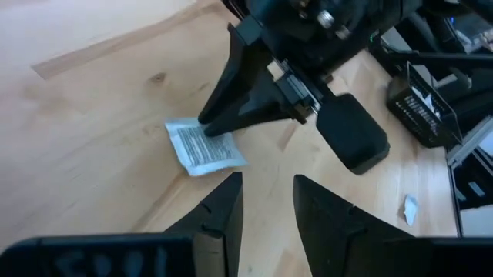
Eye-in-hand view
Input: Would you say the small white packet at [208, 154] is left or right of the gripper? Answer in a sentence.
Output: In the photo, the small white packet at [208, 154] is found to the left of the gripper.
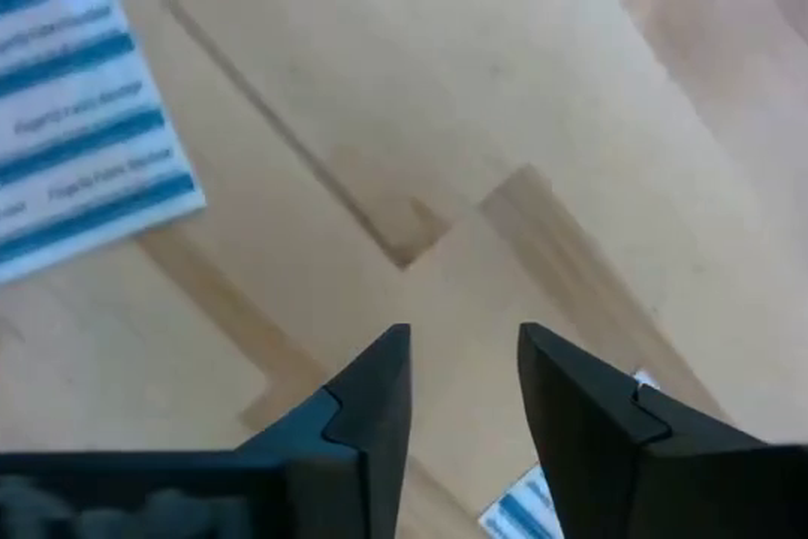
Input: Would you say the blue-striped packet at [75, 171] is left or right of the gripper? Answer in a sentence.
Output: In the photo, the blue-striped packet at [75, 171] is found to the left of the gripper.
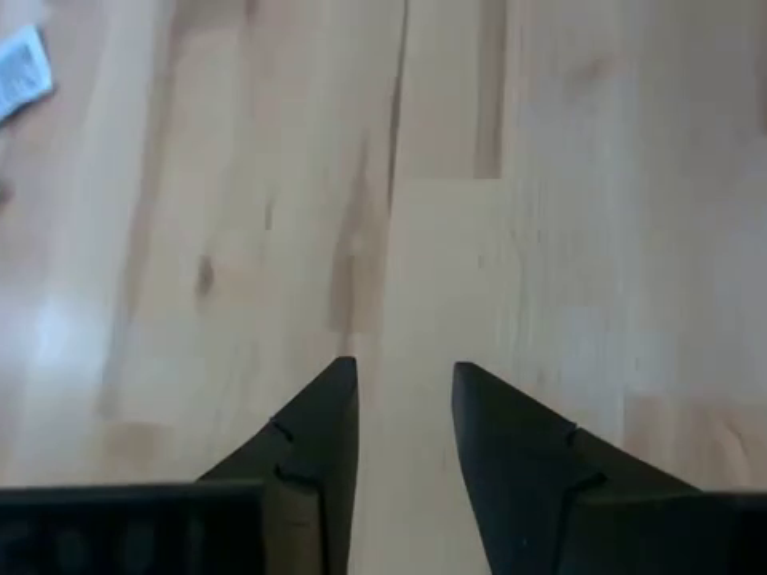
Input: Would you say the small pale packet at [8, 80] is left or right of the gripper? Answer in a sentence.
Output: In the photo, the small pale packet at [8, 80] is found to the left of the gripper.
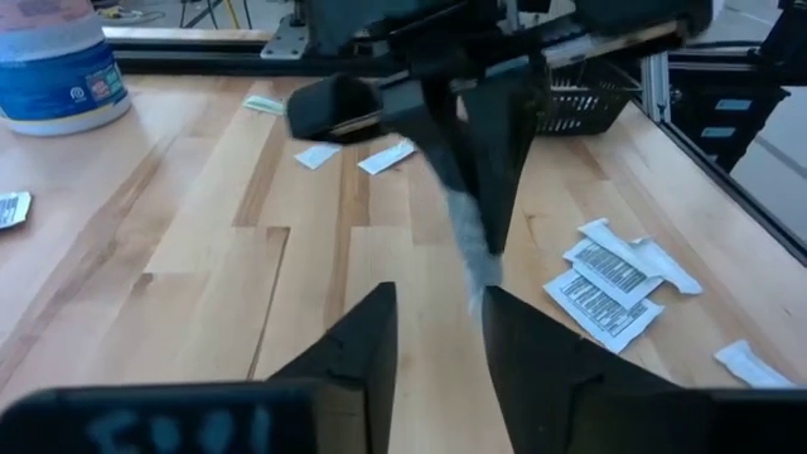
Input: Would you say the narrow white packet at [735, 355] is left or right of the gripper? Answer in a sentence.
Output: In the photo, the narrow white packet at [735, 355] is found to the right of the gripper.
